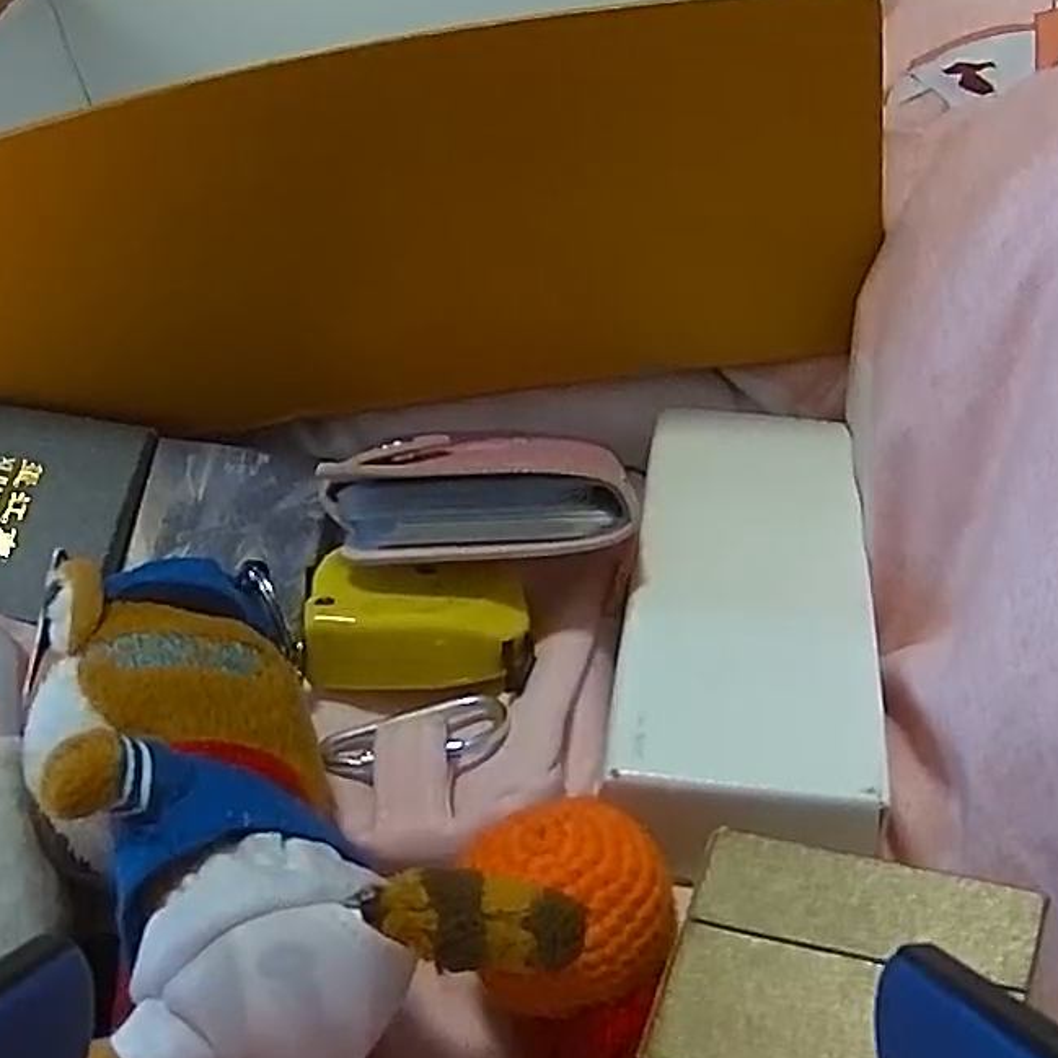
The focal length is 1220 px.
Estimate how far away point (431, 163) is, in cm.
31.0
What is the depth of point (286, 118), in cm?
29.8
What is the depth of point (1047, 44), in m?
0.373
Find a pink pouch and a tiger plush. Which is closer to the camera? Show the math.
Pink pouch: at (413, 501), depth ~ 29.2 cm
Tiger plush: at (168, 744), depth ~ 21.1 cm
Comparison: 21.1 < 29.2
Answer: tiger plush
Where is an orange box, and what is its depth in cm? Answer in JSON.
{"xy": [494, 118], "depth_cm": 29.8}
